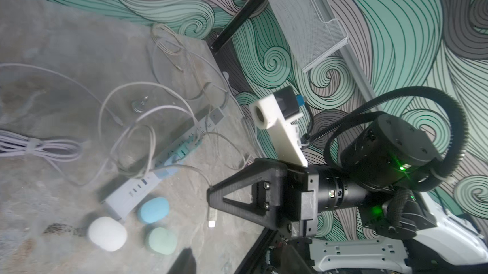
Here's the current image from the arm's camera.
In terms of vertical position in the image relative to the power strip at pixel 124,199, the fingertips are further down.
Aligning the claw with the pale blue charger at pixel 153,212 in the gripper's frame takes 16.4cm left and 18.9cm down.
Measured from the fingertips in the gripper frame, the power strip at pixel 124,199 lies 20.1cm left, 14.6cm down and 20.1cm forward.
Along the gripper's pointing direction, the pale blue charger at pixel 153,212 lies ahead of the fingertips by 21.6cm.
